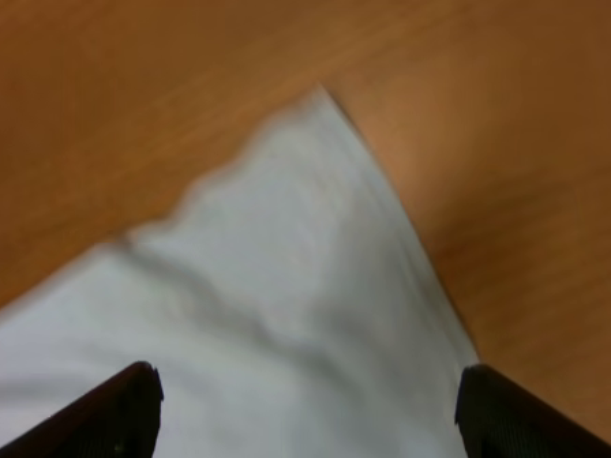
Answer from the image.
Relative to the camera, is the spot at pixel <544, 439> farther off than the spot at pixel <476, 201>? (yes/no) no
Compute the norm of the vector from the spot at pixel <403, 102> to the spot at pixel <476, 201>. 0.059 meters
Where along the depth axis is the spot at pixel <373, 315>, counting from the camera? 0.223 meters
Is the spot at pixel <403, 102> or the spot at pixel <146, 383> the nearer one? the spot at pixel <146, 383>
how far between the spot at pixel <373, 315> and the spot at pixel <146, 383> 0.150 meters
